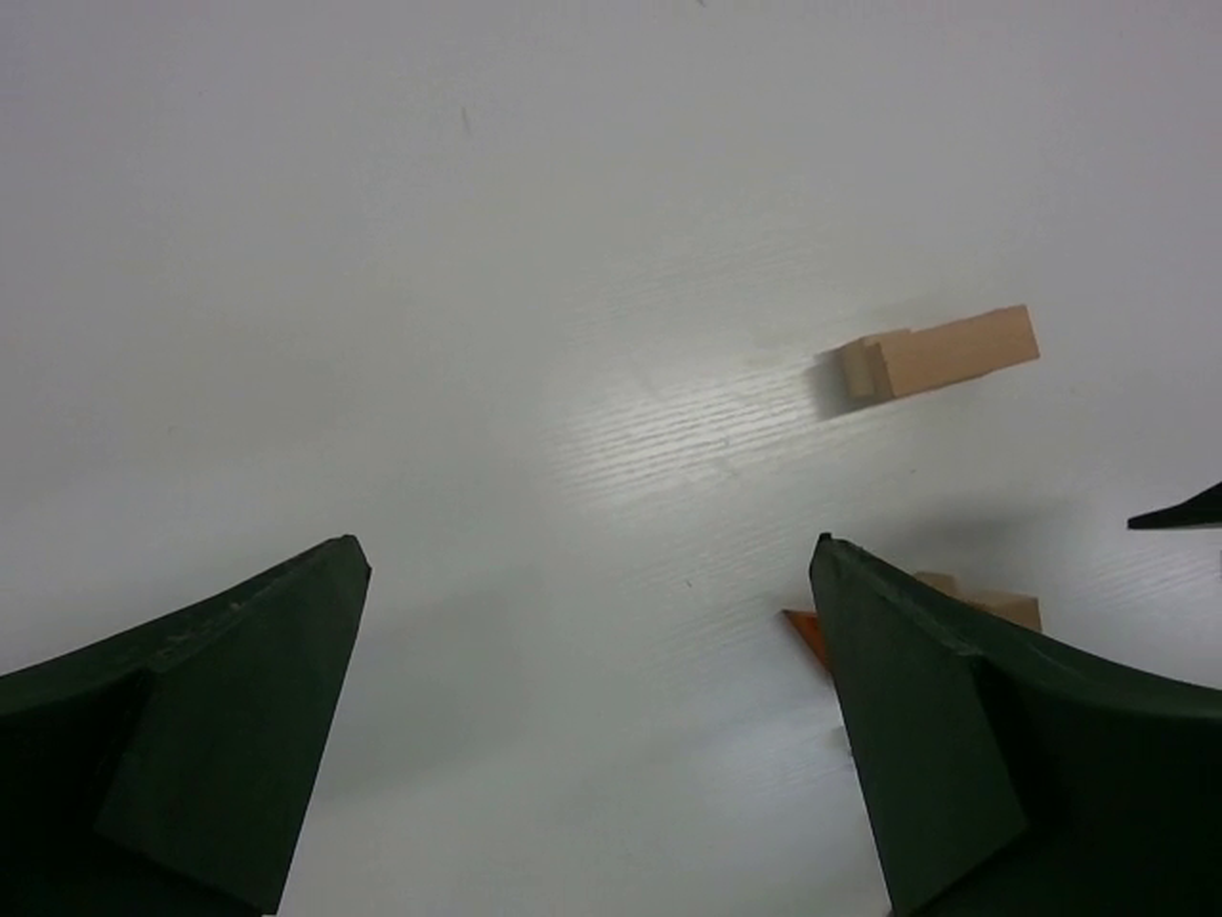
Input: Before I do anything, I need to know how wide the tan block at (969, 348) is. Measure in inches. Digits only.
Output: 1.1
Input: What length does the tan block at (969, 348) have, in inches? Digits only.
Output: 3.6
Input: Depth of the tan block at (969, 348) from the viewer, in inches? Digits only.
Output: 15.0
